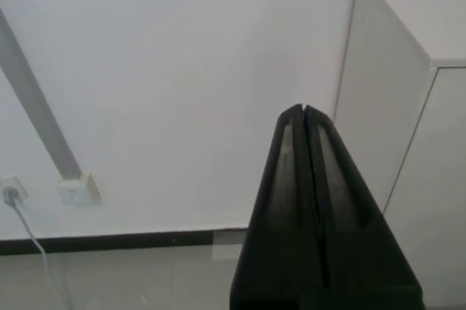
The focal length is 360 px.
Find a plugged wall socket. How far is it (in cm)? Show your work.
Position in the image: (78, 190)
Opposite edges: (61, 197), (95, 187)
Apparent span = sqrt((95 - 61)^2 + (197 - 187)^2) = 35 px
Physical span: about 8.6 cm
Distance from the camera = focal length * physical span / apparent span = 360 * 8.6 / 35 = 88.5 cm
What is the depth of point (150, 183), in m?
0.89
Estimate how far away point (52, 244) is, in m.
1.02
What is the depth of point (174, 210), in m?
0.97
